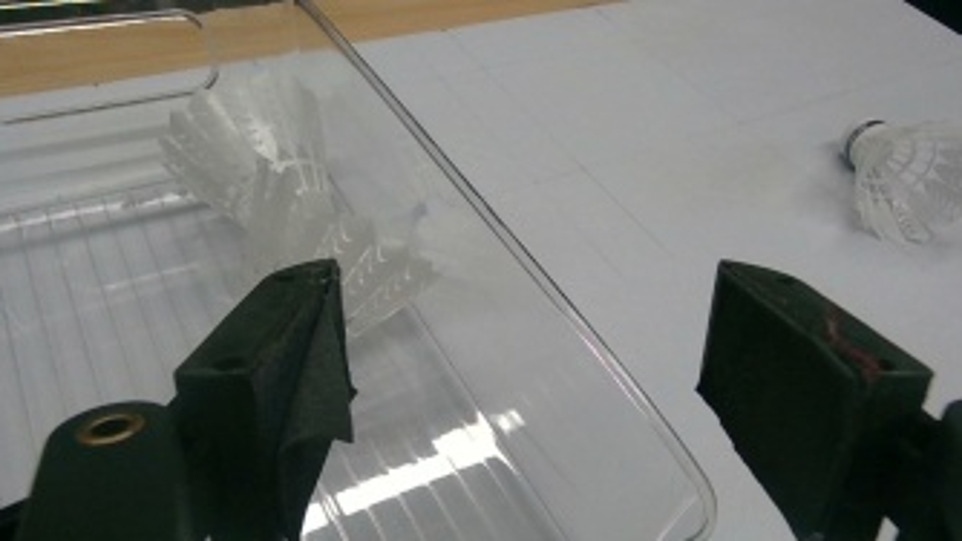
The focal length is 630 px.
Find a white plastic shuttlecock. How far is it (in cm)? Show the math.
Pixel: (925, 165)
Edge pixels: (919, 240), (924, 125)
Apparent span = sqrt((924 - 919)^2 + (240 - 125)^2) = 115 px
Real span: about 5.7 cm
Distance = focal length * real span / apparent span = 630 * 5.7 / 115 = 31.2 cm
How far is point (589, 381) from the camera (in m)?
0.153
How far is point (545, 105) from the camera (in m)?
0.355
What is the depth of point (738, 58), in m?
0.424
